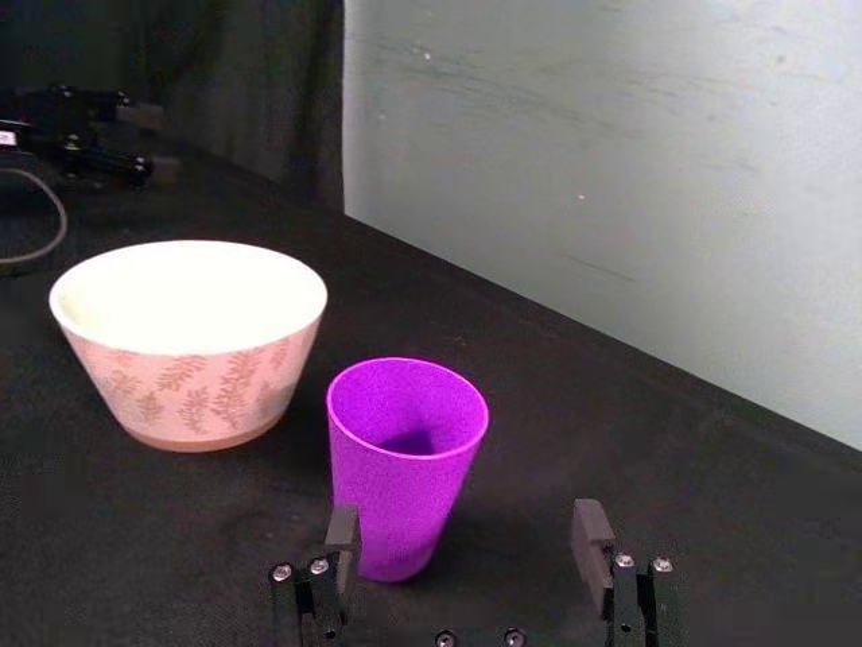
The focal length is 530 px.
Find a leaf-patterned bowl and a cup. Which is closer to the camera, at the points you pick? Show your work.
Leaf-patterned bowl: pixel (190, 339), depth ≈ 33.7 cm
Cup: pixel (406, 460), depth ≈ 18.9 cm
Compare the depths: 18.9 < 33.7
Answer: cup
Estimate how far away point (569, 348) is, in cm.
44.2
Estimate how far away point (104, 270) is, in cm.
28.8
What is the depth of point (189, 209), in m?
0.589
